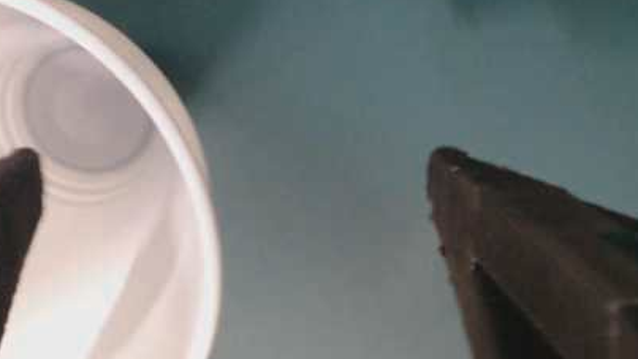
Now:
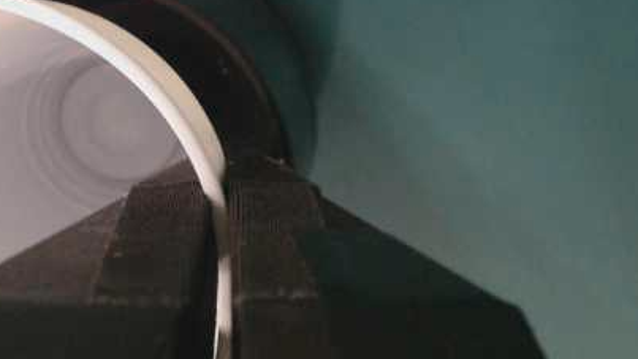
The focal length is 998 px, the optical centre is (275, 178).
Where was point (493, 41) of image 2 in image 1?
out of view
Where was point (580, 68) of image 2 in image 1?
out of view
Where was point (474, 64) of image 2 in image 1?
out of view
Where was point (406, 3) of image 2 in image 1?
out of view
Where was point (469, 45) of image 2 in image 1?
out of view
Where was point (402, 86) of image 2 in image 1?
out of view
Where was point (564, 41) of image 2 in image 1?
out of view
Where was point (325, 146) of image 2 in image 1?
out of view
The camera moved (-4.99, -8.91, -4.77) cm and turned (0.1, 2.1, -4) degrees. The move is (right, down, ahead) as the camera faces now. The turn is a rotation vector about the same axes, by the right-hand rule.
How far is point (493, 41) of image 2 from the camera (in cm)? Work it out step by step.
In image 1: out of view, so can't triangulate
Depth by eye ~ 22.3 cm
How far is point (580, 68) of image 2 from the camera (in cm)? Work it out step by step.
In image 1: out of view, so can't triangulate
Depth by eye ~ 22.2 cm
